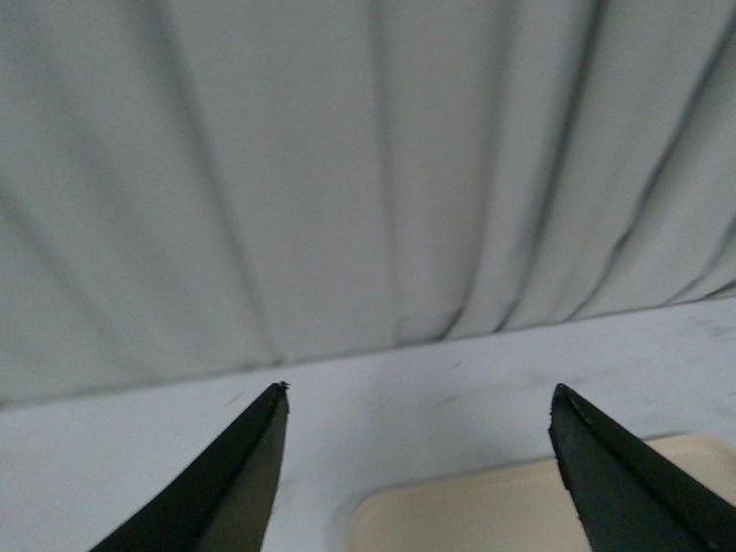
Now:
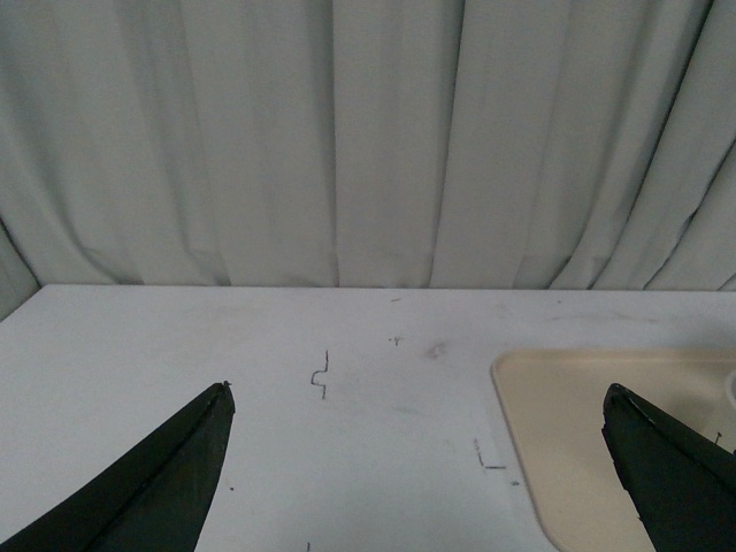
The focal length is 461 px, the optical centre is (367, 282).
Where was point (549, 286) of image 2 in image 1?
[444, 337]
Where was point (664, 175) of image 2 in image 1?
[574, 202]
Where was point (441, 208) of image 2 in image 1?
[253, 289]
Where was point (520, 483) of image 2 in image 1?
out of view
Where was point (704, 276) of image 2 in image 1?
[643, 297]
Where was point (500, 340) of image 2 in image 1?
[369, 460]
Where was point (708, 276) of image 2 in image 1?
[649, 296]
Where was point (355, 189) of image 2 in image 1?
[108, 287]
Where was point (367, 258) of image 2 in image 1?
[177, 355]
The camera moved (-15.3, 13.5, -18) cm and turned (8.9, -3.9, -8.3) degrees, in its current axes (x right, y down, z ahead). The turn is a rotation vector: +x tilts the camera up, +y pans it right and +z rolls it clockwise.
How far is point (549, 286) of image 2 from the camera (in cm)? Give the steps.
In image 1: (444, 337)
Lens distortion: small
Without the rotation = (444, 337) rotated by (-8.9, 3.9, 8.3) degrees = (465, 426)
Shift in y = 426 − 286 = 140 px
Pixels from centre = 426 − 282 = 144 px
Depth = (focal length × move down − pixels from centre × move ahead) / shift = (461 × 13.5 − 144 × (-18)) / 140 = (6223.5 − (-2592)) / 140 = 8815.5 / 140 = 63.0 cm
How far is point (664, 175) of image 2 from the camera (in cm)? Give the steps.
In image 1: (574, 202)
Lens distortion: small
Without the rotation = (574, 202) rotated by (-8.9, 3.9, 8.3) degrees = (615, 306)
Shift in y = 306 − 175 = 131 px
Pixels from centre = 306 − 282 = 24 px
Depth = (focal length × move down − pixels from centre × move ahead) / shift = (461 × 13.5 − 24 × (-18)) / 131 = (6223.5 − (-432)) / 131 = 6655.5 / 131 = 50.8 cm
